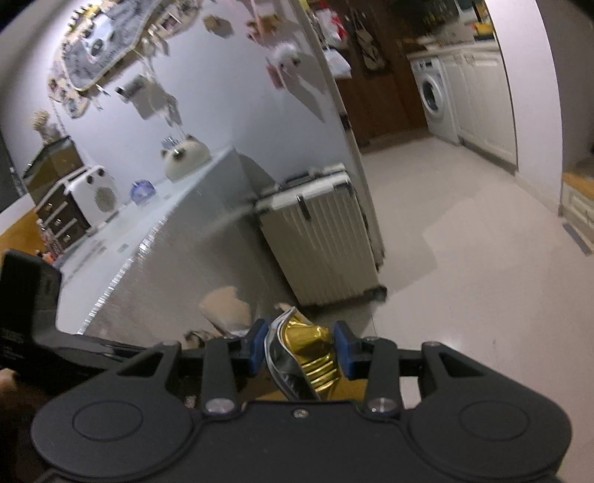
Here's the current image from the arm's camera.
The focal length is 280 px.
Range to the spot at (228, 150)? Measure in millimetres. Digits only. Answer: 881
How far from the camera would you say the spot at (320, 125) is? Measure in millimetres. Digits only. Answer: 931
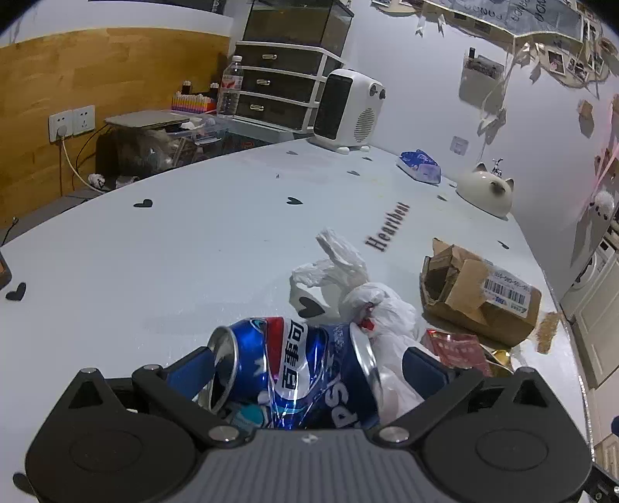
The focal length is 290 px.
Range to the spot at (397, 82)? Measure in millimetres. Digits only. Answer: 772
How far from the camera would you say the spot at (443, 421) is? Measure in millimetres. Digits only. Answer: 67
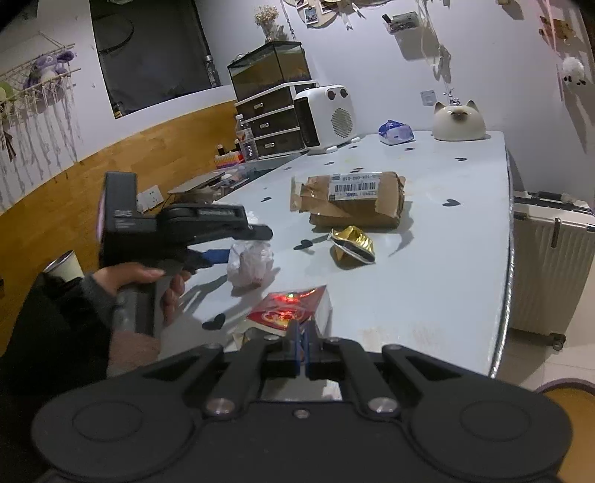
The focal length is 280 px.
Range to the spot at (221, 138)? Measure in millimetres. Digits only. Answer: 1335
How far from the camera would you say the spot at (106, 431) is? Measure in millimetres. Digits only. Answer: 38
